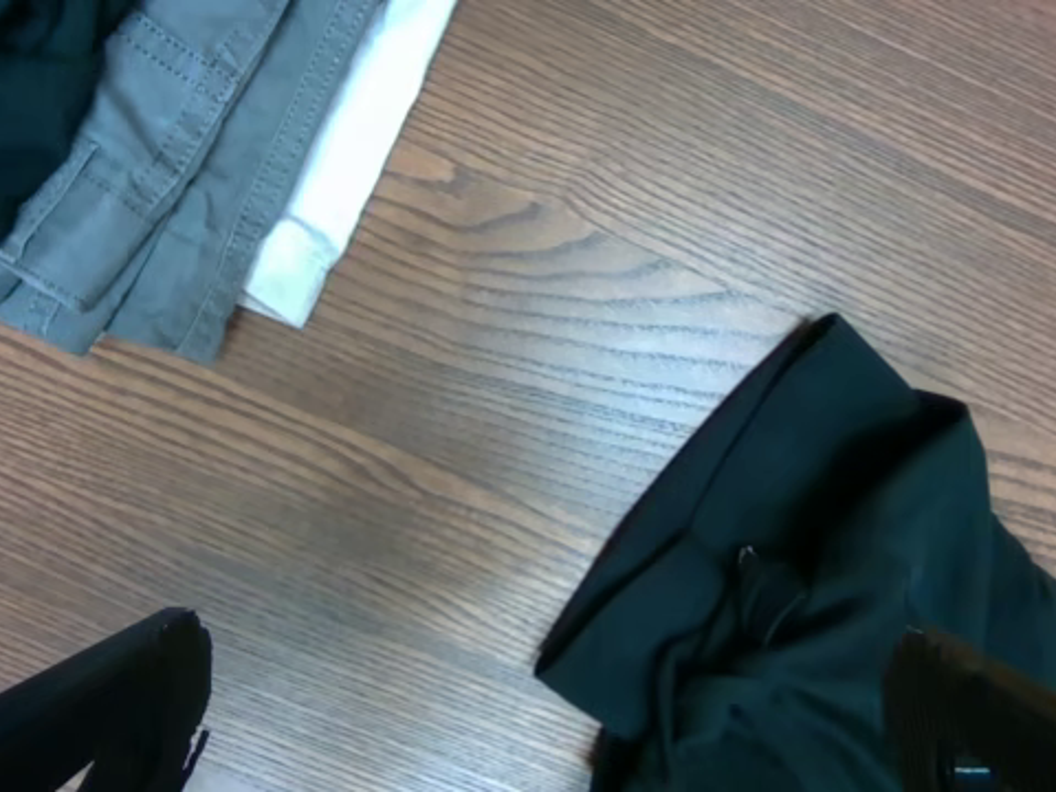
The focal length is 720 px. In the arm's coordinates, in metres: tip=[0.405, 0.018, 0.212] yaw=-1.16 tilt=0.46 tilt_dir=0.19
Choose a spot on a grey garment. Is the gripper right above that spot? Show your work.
Grey garment: pixel (170, 265)
Where the gripper would land: (494, 470)
Error right in the picture ≈ -0.117 m
Error up in the picture ≈ 0.078 m
Picture right, in the arm's axes = (cos(yaw), sin(yaw)) = (cos(-1.16), sin(-1.16)) = (0.399, -0.917)
Picture up, in the arm's axes = (-sin(yaw), cos(yaw)) = (0.917, 0.399)
Move = error right · picture right + error up · picture up = -0.117 · (0.399, -0.917) + 0.078 · (0.917, 0.399) = (0.025, 0.138) m
New position = tip + move = (0.405, 0.018) + (0.025, 0.138) = (0.430, 0.156) m
Distance to move = √(0.025² + 0.138²) = 0.140 m
Lined up (within 0.02 m)? 0.140 ≥ 0.02, so no
